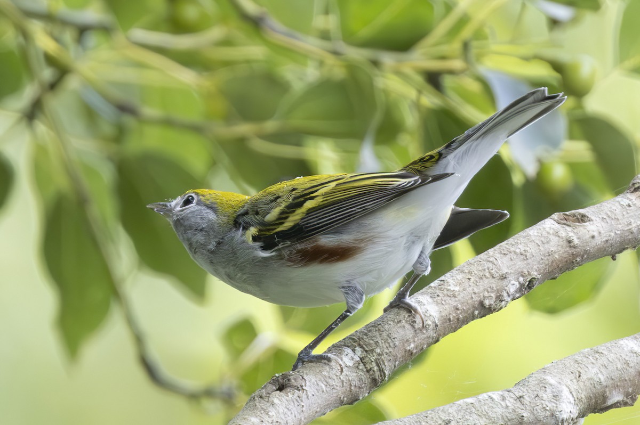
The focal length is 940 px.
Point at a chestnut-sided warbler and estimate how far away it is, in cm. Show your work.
Location: (345, 222)
Opposite edges: (198, 264), (563, 101)
Size in the image = sqrt((563 - 198)^2 + (264 - 101)^2) = 400 px
Actual size: about 10.0 cm
Distance = focal length * actual size / size in the image = 940 * 10.0 / 400 = 23.5 cm
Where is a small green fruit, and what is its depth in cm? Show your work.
Location: (554, 179)
Opposite edges: (541, 164), (567, 191)
Size in the image = sqrt((567 - 541)^2 + (191 - 164)^2) = 37 px
Actual size: about 1.1 cm
Distance = focal length * actual size / size in the image = 940 * 1.1 / 37 = 27.9 cm
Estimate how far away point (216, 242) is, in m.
0.249
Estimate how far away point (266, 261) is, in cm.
23.7
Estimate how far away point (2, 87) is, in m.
0.318
